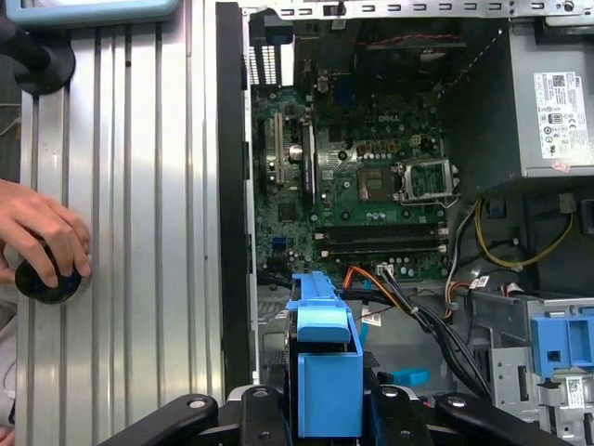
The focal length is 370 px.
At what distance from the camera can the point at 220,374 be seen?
0.45 meters

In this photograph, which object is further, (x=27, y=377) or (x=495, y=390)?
(x=27, y=377)

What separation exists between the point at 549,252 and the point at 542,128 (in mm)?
166

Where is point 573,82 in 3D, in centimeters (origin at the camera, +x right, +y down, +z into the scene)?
(24.7, -12.8, 32.3)

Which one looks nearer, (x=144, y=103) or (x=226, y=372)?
(x=226, y=372)

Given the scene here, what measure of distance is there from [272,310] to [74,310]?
0.813 feet

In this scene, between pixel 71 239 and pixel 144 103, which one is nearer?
pixel 71 239

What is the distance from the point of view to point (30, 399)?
0.45m

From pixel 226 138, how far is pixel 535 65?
0.916 feet

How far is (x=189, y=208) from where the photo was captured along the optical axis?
46.8 cm

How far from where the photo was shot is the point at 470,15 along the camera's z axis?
0.31 m

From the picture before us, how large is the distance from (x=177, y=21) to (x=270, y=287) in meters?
0.37

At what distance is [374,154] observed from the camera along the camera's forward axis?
456 millimetres

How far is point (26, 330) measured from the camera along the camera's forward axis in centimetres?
45.1

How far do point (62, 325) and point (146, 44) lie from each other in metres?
0.38

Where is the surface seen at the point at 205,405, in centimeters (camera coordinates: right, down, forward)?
(-2.5, 5.0, 10.4)

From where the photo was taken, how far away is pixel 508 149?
334mm

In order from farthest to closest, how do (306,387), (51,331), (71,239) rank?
(51,331), (71,239), (306,387)

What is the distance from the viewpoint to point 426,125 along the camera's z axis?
461 millimetres

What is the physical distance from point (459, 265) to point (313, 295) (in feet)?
1.15

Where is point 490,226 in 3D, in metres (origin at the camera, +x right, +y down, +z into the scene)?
(0.247, -0.001, 0.462)

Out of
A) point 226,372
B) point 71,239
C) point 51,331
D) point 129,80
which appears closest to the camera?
point 226,372

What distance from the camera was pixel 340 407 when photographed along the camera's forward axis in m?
0.12
